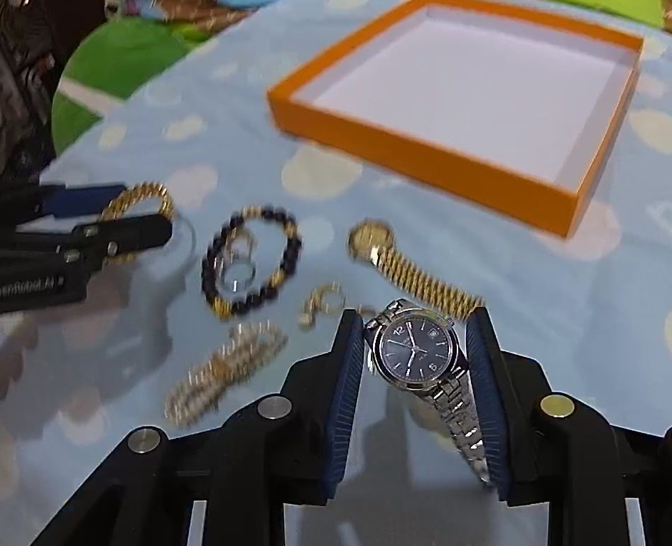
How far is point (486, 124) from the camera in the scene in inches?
10.25

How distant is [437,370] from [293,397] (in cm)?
4.7

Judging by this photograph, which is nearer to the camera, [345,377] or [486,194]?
[345,377]

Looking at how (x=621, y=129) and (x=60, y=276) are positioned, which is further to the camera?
(x=621, y=129)

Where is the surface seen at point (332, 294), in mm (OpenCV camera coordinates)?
(-2, 10, 211)

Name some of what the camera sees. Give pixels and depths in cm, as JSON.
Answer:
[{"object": "silver watch", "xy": [418, 353], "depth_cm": 12.1}]

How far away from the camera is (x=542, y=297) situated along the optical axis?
0.183m

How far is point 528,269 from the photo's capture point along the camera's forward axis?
192mm

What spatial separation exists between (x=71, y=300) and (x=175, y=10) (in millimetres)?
642

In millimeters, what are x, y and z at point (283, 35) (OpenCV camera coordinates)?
(-63, -239, 407)

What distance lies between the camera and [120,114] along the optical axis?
38.8cm

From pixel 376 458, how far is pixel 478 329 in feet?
0.272

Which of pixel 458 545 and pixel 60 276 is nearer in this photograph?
pixel 458 545

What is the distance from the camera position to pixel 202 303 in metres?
0.227

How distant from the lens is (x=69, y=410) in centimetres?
20.6

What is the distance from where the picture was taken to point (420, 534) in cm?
14.0

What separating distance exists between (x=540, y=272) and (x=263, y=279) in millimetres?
137

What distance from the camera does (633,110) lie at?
0.787 feet
